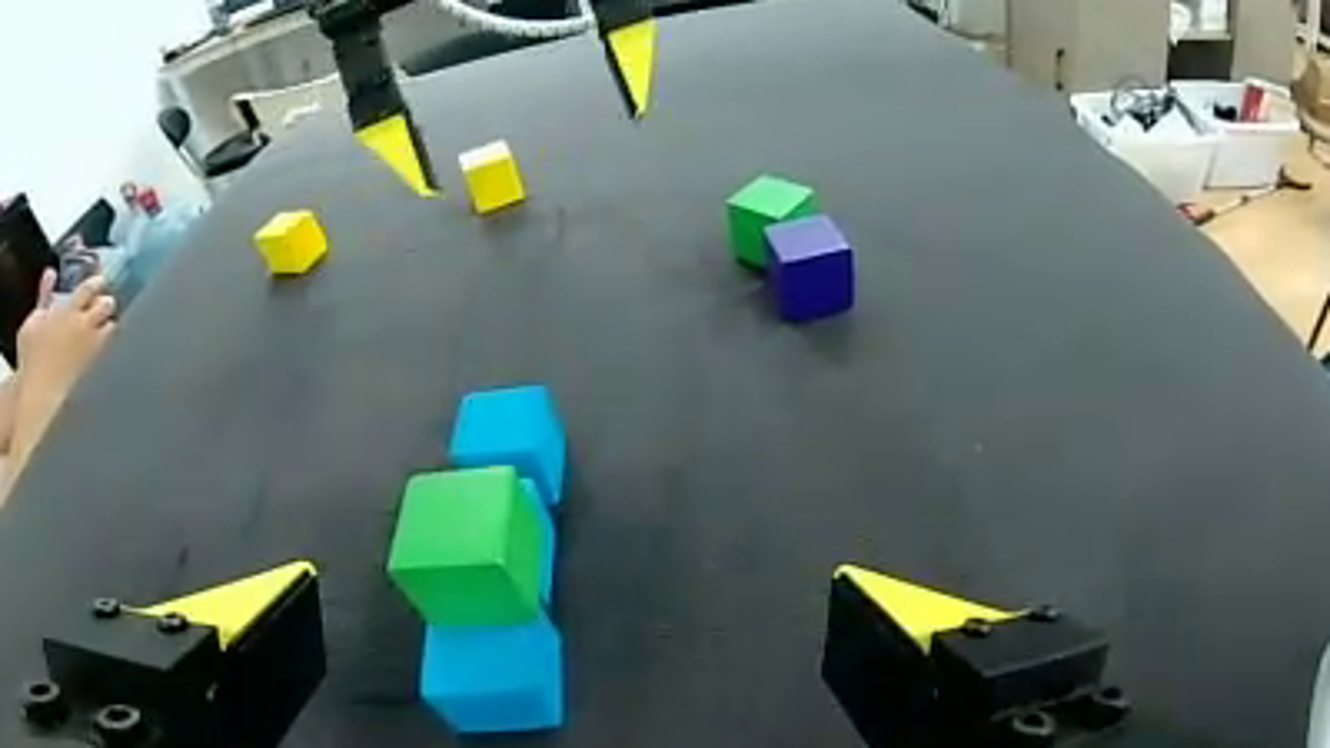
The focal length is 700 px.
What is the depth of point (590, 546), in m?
0.220
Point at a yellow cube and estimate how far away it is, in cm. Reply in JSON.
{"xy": [290, 241], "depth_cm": 41.6}
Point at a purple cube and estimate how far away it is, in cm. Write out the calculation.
Location: (809, 254)
Opposite edges: (799, 217), (823, 314)
Span in pixels = sqrt((823 - 799)^2 + (314 - 217)^2) = 100 px
Real span: about 4.1 cm
Distance = focal length * real span / span in pixels = 700 * 4.1 / 100 = 28.7 cm
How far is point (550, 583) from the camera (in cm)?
20.7
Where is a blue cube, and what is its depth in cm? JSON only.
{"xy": [507, 423], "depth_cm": 23.3}
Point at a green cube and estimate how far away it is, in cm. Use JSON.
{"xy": [467, 546], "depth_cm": 16.0}
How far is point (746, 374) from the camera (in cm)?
26.6
